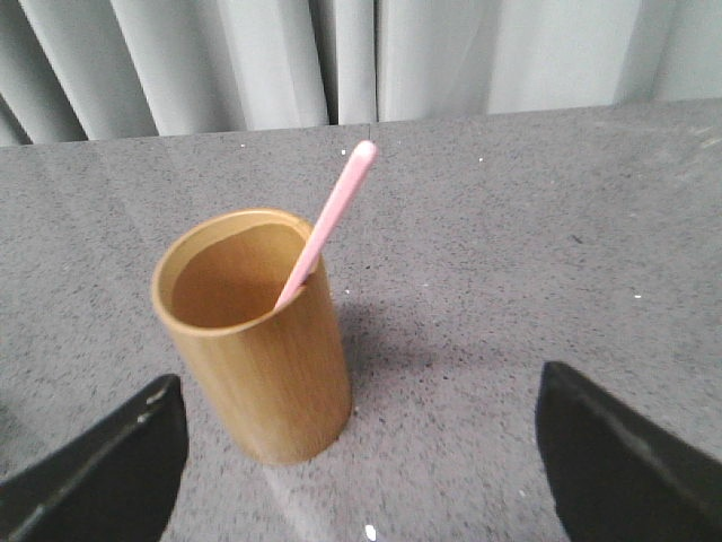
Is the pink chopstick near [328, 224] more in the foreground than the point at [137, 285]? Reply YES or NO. YES
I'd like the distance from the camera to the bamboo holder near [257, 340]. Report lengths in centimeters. 24.0 cm
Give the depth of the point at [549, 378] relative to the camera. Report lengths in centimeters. 10.6 cm
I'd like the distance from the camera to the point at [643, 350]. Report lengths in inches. 14.0 in
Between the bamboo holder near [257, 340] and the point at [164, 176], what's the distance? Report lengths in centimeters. 36.8 cm
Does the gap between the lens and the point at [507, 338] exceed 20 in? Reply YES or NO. NO
